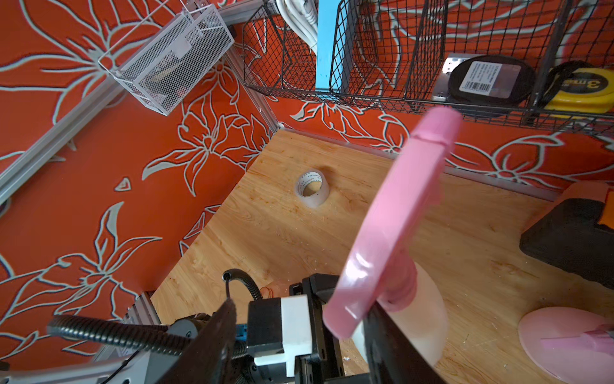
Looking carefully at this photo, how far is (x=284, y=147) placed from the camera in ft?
2.639

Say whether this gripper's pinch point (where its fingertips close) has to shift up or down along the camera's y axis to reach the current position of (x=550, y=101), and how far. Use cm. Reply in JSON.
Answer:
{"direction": "up", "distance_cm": 13.0}

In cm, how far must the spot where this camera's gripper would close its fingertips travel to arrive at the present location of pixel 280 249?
50.8

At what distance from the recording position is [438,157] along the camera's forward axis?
0.243ft

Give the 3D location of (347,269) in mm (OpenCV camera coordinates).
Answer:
(18, 29, 81)

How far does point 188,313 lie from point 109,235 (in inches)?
11.96

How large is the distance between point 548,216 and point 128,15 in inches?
34.46

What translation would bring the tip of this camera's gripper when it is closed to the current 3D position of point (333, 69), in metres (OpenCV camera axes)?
(0.050, -0.218, 0.232)

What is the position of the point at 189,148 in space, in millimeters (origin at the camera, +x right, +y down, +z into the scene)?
(-362, -117, 699)

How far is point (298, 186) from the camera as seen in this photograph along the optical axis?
62.9 cm

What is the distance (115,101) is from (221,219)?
413 millimetres

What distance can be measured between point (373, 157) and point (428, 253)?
0.278 m

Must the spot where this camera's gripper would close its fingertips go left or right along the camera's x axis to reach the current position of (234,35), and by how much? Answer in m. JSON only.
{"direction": "left", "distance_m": 0.178}

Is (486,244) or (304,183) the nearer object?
(486,244)

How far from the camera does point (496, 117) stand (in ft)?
0.828

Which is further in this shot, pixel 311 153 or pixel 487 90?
pixel 311 153

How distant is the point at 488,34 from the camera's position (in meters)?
0.302

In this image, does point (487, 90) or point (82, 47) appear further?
point (82, 47)

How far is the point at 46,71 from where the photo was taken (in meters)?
0.442

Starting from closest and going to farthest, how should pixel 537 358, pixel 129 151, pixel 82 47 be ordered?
pixel 537 358
pixel 82 47
pixel 129 151

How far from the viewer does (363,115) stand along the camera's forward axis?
0.581 m

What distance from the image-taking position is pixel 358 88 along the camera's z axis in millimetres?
510

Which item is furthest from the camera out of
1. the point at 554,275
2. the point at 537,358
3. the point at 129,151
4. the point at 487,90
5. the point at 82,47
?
the point at 129,151

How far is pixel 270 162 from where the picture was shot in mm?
793

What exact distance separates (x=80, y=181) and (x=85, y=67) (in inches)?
9.81

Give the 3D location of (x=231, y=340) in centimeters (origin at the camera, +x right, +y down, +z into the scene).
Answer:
(-2.5, 5.2, 7.7)

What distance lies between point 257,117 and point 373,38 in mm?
548
